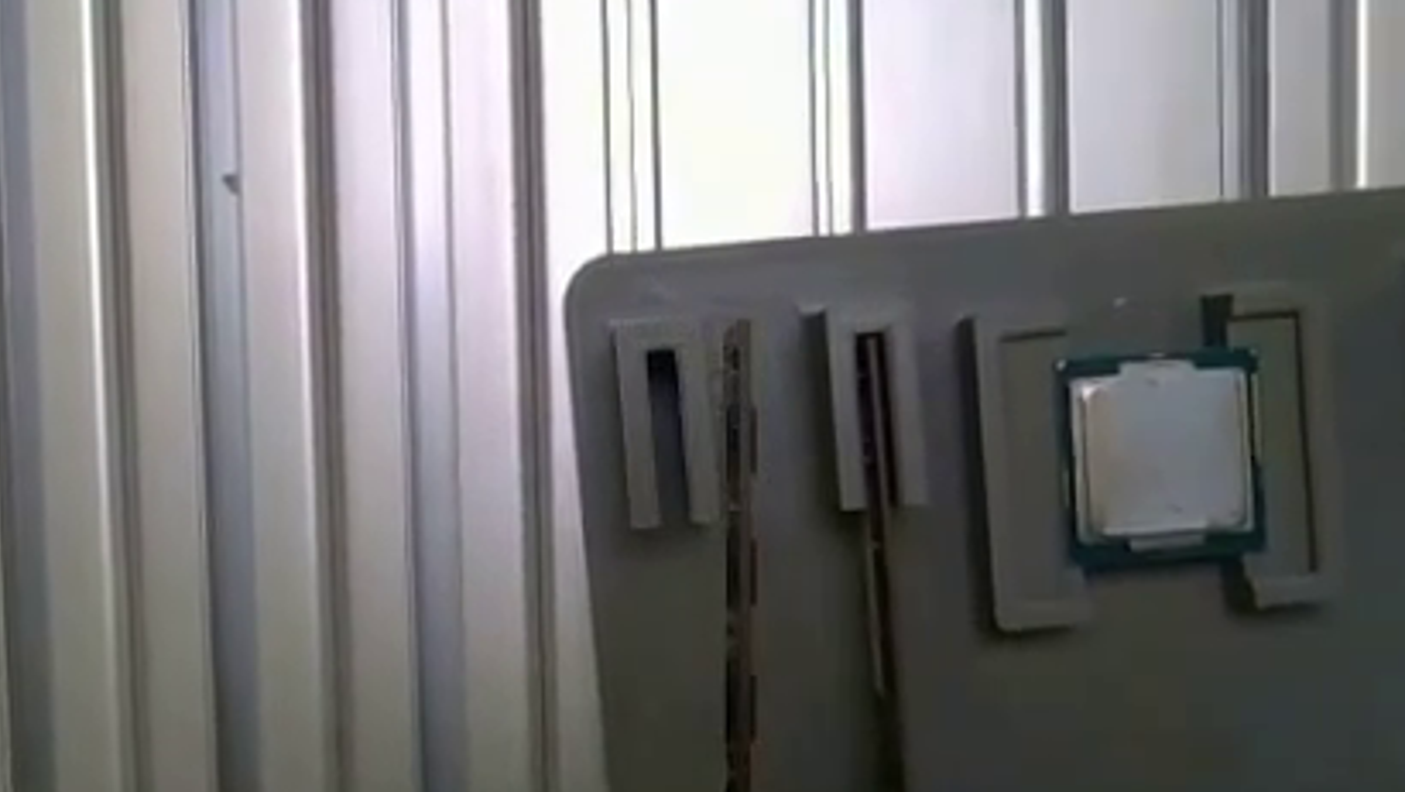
For the processor chip located at (1159, 423), the width is 3.6 cm.
The distance from the camera to the processor chip located at (1159, 423) is 24.2 cm.
